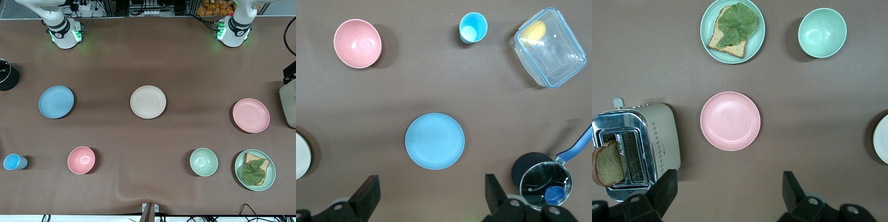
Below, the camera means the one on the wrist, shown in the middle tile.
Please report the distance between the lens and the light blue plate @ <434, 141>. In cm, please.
Around 62.3 cm.
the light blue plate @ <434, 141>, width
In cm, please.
Around 20.6 cm.
